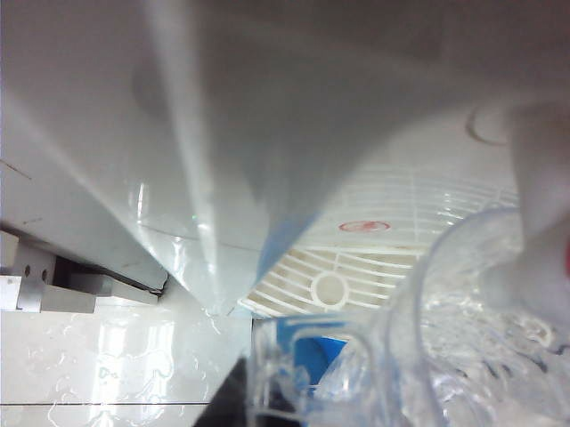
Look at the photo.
- straight-line distance the spot at x=109, y=280 to the spot at x=521, y=337 (millimetres): 429
- the spot at x=521, y=337/the spot at x=109, y=280 closer to camera: spot at x=521, y=337
